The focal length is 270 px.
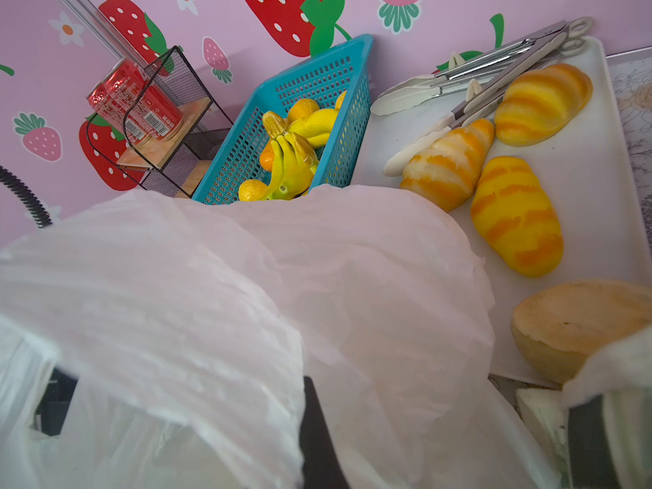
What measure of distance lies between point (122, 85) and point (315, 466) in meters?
0.523

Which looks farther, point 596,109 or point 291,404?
point 596,109

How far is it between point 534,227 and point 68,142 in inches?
33.90

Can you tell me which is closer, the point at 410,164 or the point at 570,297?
the point at 570,297

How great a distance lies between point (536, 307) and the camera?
215 mm

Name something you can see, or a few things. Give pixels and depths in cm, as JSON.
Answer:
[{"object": "white tray", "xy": [597, 169], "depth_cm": 27.7}]

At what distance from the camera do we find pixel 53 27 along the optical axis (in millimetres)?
531

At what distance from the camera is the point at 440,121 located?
14.04 inches

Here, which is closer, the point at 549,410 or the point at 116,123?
the point at 549,410

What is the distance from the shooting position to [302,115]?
48.7cm

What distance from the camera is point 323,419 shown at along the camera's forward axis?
74 mm

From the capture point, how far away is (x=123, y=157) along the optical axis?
57.9cm

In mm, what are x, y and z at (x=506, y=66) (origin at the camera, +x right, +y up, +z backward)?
(225, 211, -365)

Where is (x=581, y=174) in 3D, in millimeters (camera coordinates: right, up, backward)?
(238, 62, -282)

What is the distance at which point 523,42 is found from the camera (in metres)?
0.354

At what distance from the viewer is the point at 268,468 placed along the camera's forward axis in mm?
59

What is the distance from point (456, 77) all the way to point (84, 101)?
785 millimetres

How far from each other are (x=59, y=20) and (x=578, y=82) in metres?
0.929
